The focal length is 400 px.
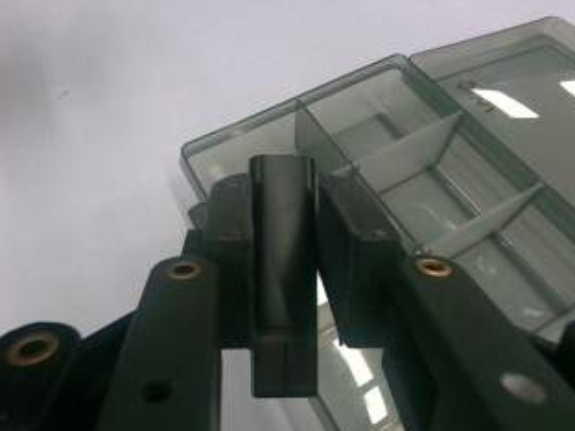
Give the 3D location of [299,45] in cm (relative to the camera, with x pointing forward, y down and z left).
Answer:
(28.6, -12.1, -0.8)

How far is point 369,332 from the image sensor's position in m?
0.084

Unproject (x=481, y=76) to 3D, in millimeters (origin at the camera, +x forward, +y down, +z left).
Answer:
(262, -88, -122)

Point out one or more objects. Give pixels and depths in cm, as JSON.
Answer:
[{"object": "small dark block", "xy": [284, 273], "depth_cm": 9.2}]

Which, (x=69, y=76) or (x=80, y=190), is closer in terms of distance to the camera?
(x=80, y=190)

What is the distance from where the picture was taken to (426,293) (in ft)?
0.223

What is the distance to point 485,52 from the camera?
0.270 m

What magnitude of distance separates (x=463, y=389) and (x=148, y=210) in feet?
0.633

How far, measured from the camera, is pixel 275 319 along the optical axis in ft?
0.291

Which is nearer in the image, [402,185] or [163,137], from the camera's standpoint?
[402,185]

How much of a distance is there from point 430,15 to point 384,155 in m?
0.176

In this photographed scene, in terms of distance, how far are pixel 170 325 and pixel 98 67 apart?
272mm

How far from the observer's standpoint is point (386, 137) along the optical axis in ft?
0.786

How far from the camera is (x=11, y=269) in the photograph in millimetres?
197

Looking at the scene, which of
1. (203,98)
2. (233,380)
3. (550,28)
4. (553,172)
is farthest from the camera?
(550,28)

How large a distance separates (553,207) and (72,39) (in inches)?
12.67

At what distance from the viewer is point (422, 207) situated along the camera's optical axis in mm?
216

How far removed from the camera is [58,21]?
0.298m
